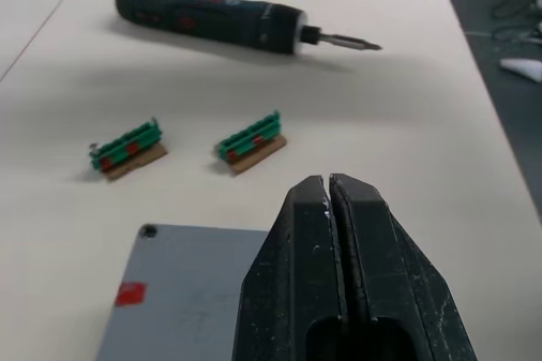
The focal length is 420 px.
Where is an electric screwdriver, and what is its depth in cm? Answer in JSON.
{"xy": [268, 27], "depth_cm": 34.3}
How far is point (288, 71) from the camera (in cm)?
35.7
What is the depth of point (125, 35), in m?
0.39
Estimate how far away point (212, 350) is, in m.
0.15
